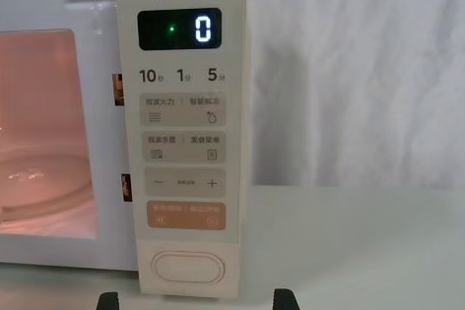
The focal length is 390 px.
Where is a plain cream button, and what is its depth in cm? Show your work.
Pixel: (187, 267)
Edges: (152, 265), (225, 269)
Size in pixels = sqrt((225 - 152)^2 + (269 - 265)^2) = 73 px
True size ≈ 5.8 cm
Depth = focal length * true size / size in pixels = 390 * 5.8 / 73 = 31.0 cm
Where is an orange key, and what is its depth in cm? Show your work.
Pixel: (187, 216)
Edges: (146, 214), (224, 216)
Size in pixels = sqrt((224 - 146)^2 + (216 - 214)^2) = 78 px
True size ≈ 5.9 cm
Depth = focal length * true size / size in pixels = 390 * 5.9 / 78 = 29.5 cm
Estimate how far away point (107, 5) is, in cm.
24.4
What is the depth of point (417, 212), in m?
0.47
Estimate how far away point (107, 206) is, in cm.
29.8
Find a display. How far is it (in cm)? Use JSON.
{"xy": [178, 31], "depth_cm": 24.3}
